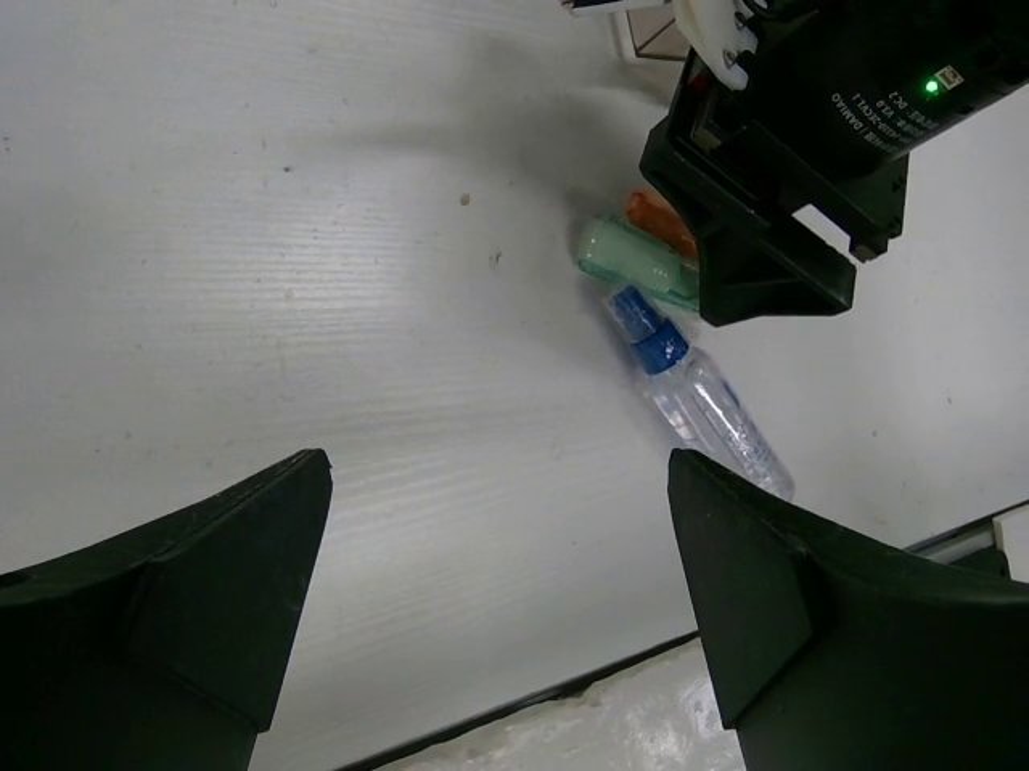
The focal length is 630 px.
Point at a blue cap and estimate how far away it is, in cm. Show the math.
Location: (660, 344)
Edges: (618, 292), (673, 365)
Size in pixels = sqrt((673 - 618)**2 + (365 - 292)**2) = 91 px
True size ~ 4.0 cm
Distance = focal length * true size / size in pixels = 630 * 4.0 / 91 = 27.7 cm
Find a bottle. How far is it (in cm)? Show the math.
Location: (692, 392)
Edges: (668, 420), (725, 379)
Size in pixels = sqrt((725 - 668)**2 + (420 - 379)**2) = 70 px
True size ~ 3.1 cm
Distance = focal length * true size / size in pixels = 630 * 3.1 / 70 = 27.9 cm
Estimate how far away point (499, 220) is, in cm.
26.8
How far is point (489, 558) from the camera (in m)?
0.25
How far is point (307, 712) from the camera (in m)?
0.21
